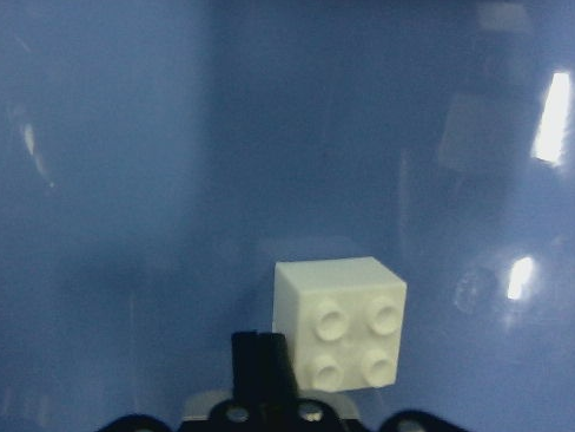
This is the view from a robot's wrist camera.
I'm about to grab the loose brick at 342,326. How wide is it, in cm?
approx. 3.7 centimetres
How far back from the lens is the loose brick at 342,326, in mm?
approx. 146 millimetres
